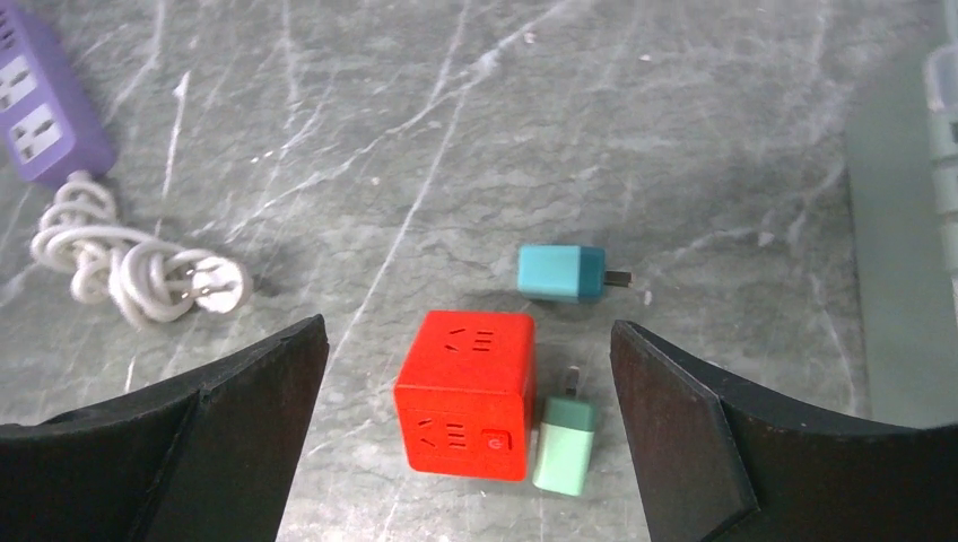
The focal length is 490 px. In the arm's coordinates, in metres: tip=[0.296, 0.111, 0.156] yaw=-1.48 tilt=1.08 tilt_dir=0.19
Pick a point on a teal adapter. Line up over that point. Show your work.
Teal adapter: pixel (560, 273)
Going straight down, the gripper lands at: (510, 343)
Error right in the image ≈ 0.024 m
Error up in the image ≈ 0.036 m
Image right, in the arm's axes = (cos(yaw), sin(yaw)) = (cos(-1.48), sin(-1.48)) = (0.091, -0.996)
Image up, in the arm's axes = (-sin(yaw), cos(yaw)) = (0.996, 0.091)
Move = error right * image right + error up * image up = 0.024 * (0.091, -0.996) + 0.036 * (0.996, 0.091) = (0.038, -0.021) m
Goal = tip + move = (0.296, 0.111) + (0.038, -0.021) = (0.334, 0.090) m
Distance to move = sqrt(0.038^2 + (-0.021)^2) = 0.043 m
Lined up before moving (within 0.02 m)? 0.043 >= 0.02, so no
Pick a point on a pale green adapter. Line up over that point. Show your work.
Pale green adapter: pixel (565, 444)
Going straight down, the gripper lands at: (510, 343)
Error right in the image ≈ 0.024 m
Error up in the image ≈ -0.048 m
Image right, in the arm's axes = (cos(yaw), sin(yaw)) = (cos(-1.48), sin(-1.48)) = (0.091, -0.996)
Image up, in the arm's axes = (-sin(yaw), cos(yaw)) = (0.996, 0.091)
Move = error right * image right + error up * image up = 0.024 * (0.091, -0.996) + (-0.048) * (0.996, 0.091) = (-0.046, -0.028) m
Goal = tip + move = (0.296, 0.111) + (-0.046, -0.028) = (0.250, 0.083) m
Distance to move = sqrt((-0.046)^2 + (-0.028)^2) = 0.054 m
Lined up before moving (within 0.02 m)? 0.054 >= 0.02, so no
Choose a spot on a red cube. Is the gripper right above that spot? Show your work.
Red cube: pixel (470, 395)
Going straight down, the gripper lands at: (510, 343)
Error right in the image ≈ -0.015 m
Error up in the image ≈ -0.024 m
Image right, in the arm's axes = (cos(yaw), sin(yaw)) = (cos(-1.48), sin(-1.48)) = (0.091, -0.996)
Image up, in the arm's axes = (-sin(yaw), cos(yaw)) = (0.996, 0.091)
Move = error right * image right + error up * image up = -0.015 * (0.091, -0.996) + (-0.024) * (0.996, 0.091) = (-0.025, 0.013) m
Goal = tip + move = (0.296, 0.111) + (-0.025, 0.013) = (0.271, 0.124) m
Distance to move = sqrt((-0.025)^2 + 0.013^2) = 0.028 m
Lined up (within 0.02 m)? 0.028 >= 0.02, so no
